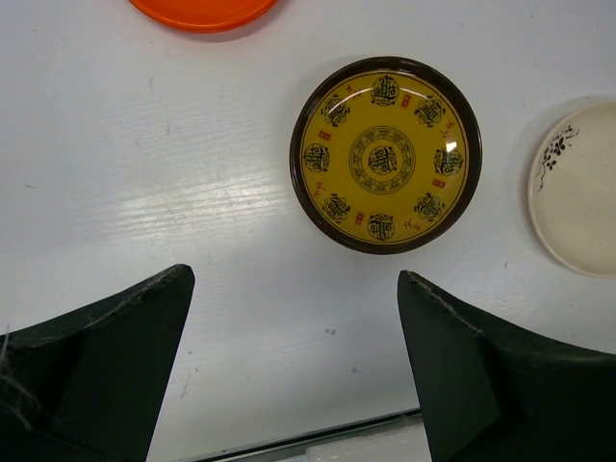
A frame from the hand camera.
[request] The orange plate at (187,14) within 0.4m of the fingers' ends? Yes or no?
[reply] yes
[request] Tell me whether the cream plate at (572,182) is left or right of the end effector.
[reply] Should be right.
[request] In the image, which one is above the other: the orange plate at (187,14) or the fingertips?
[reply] In the image, the orange plate at (187,14) is above the fingertips.
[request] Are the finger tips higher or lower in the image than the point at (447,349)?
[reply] The finger tips are higher in the image.
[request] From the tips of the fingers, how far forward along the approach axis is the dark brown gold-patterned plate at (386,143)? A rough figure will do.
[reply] Around 0.17m forward.
